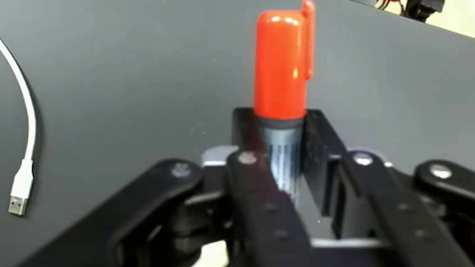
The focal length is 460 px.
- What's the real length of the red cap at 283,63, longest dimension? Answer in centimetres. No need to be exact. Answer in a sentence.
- Along its longest axis, the red cap at 283,63 measures 4 centimetres.
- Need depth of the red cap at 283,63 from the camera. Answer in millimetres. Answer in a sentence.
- In this image, the depth of the red cap at 283,63 is roughly 159 millimetres.
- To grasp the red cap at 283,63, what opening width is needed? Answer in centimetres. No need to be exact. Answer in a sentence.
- The real width of the red cap at 283,63 is roughly 2 centimetres.
